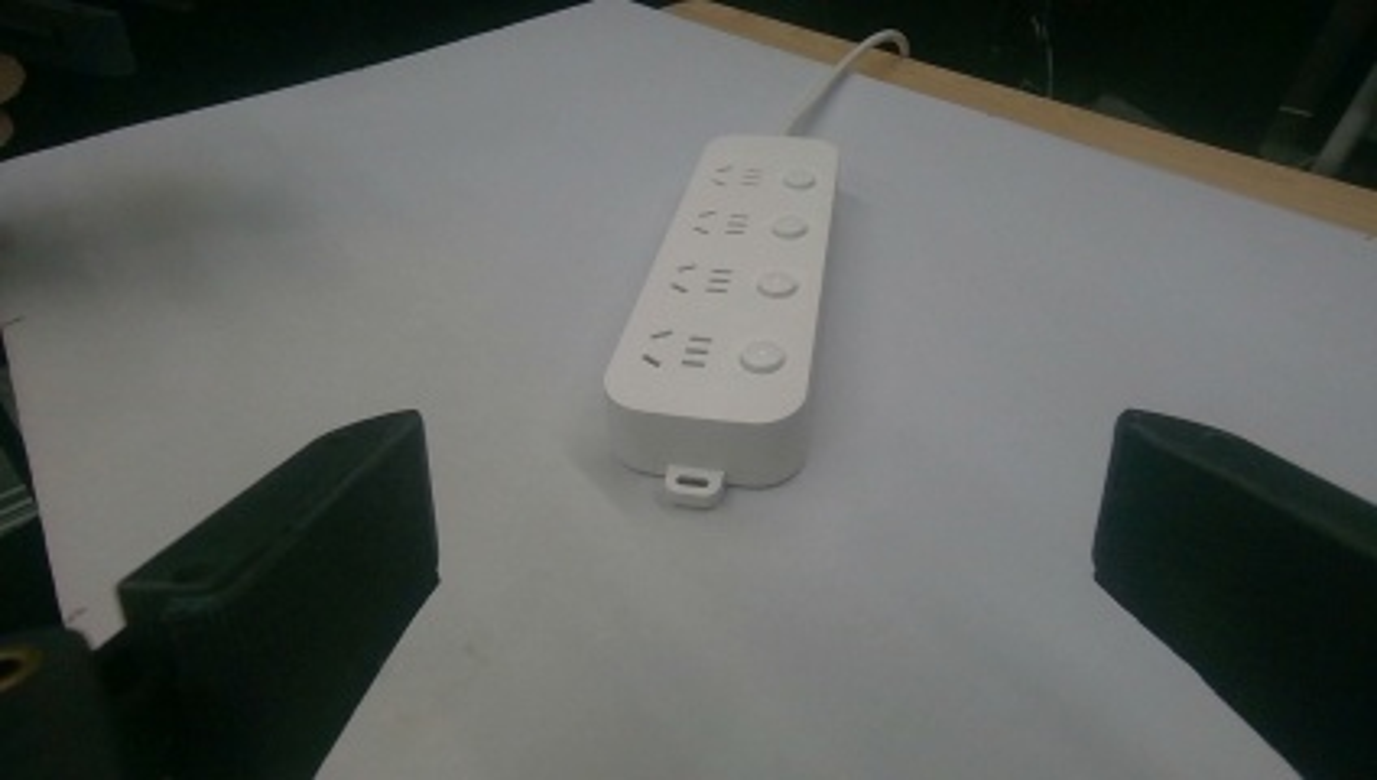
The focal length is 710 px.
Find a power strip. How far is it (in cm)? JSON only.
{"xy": [709, 368], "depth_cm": 23.3}
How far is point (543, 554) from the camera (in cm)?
22.1
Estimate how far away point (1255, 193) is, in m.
0.385
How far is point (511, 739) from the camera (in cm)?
17.9
